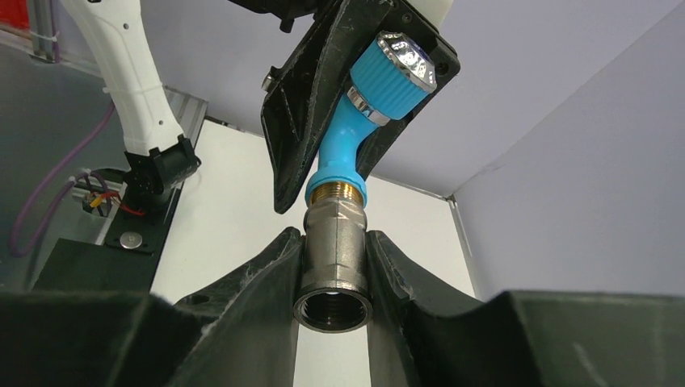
**Compute the norm of the vector from the spot at pixel column 662, row 195 to the spot at pixel column 220, row 80.
a: 84.9 cm
b: 173.9 cm**
a

**Which has the lower depth value, the spot at pixel column 389, row 20 or the spot at pixel column 613, row 143?
a: the spot at pixel column 613, row 143
b: the spot at pixel column 389, row 20**
b

**From this vantage point, how far off is the spot at pixel column 662, row 195?
a: 483.8 cm
b: 239.3 cm
c: 118.4 cm
d: 58.6 cm**
d

**Tell me how far it is between the spot at pixel column 282, row 150 and the spot at pixel column 613, row 143.
a: 160.2 cm
b: 74.7 cm
c: 343.5 cm**
b

**Which is nearer to us in this shot, the spot at pixel column 78, row 110 or the spot at pixel column 282, row 150?
a: the spot at pixel column 282, row 150
b: the spot at pixel column 78, row 110**
a

**What is the direct line distance between the spot at pixel column 78, row 110 and the spot at pixel column 389, row 20?
a: 66.2 cm
b: 111.1 cm**
a

